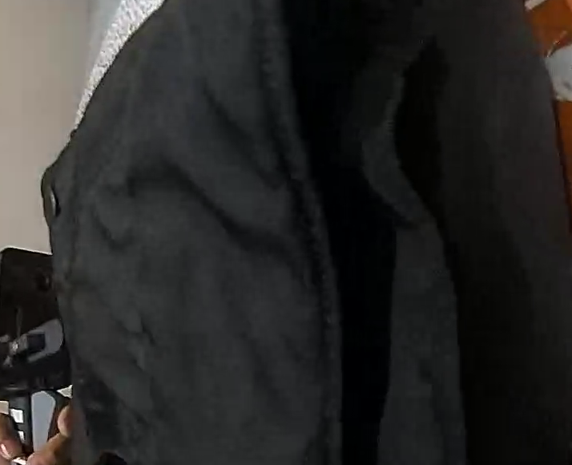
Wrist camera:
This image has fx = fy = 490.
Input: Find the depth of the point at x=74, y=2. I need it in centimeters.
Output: 185.6
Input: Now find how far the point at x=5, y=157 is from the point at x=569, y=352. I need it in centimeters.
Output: 196.1
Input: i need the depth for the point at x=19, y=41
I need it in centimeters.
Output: 172.2
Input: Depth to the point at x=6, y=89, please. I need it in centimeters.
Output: 168.0
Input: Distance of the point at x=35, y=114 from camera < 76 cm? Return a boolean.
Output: False
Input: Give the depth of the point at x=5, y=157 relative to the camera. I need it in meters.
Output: 1.649
